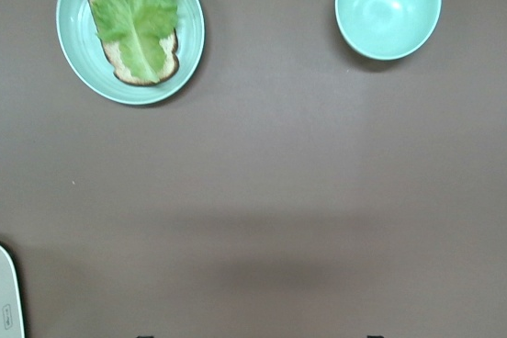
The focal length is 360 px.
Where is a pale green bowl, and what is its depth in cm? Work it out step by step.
Pixel: (386, 21)
Opposite edges: (337, 22), (436, 22)
Size in the image = 436 - 337 = 99 px
Real size: about 12.6 cm
Depth = focal length * real size / size in the image = 360 * 12.6 / 99 = 45.8 cm
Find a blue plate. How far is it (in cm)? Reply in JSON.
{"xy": [75, 27], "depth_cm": 48.8}
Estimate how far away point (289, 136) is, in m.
0.53
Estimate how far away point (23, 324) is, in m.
0.58
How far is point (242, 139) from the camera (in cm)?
52.9
